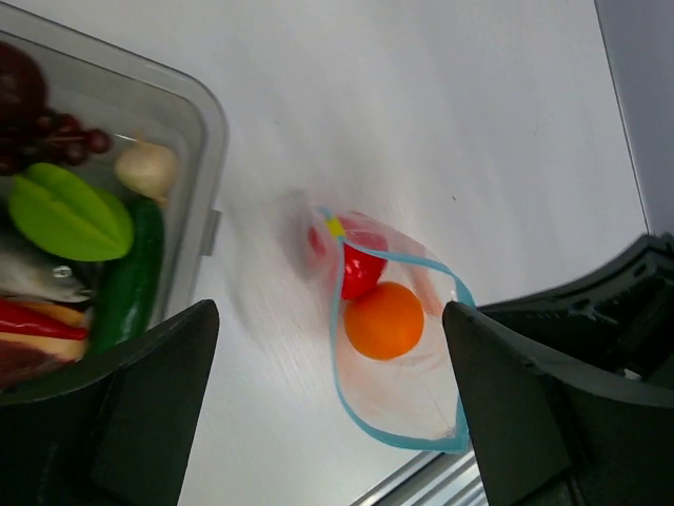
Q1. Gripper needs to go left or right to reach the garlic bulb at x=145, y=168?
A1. Left!

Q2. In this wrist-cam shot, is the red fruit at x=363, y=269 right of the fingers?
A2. Yes

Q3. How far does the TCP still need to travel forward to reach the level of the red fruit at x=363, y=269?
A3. About 0.156 meters along the axis.

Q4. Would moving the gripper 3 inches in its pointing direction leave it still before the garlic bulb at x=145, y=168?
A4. Yes

